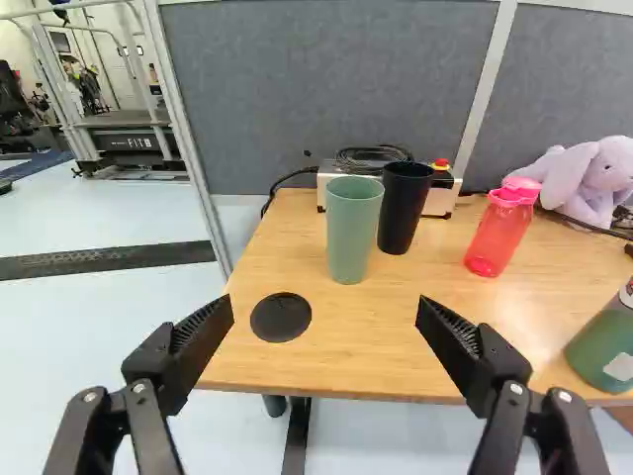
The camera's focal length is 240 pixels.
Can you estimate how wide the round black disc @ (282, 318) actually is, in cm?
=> Probably around 9.4cm.
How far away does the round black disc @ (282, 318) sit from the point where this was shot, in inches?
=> I'd estimate 14.2in.
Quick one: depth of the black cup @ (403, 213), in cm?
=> 42.4cm from the camera.
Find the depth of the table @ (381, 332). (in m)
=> About 0.344m.
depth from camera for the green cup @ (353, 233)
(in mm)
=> Approximately 346mm.
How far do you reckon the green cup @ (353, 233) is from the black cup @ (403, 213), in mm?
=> ~132mm
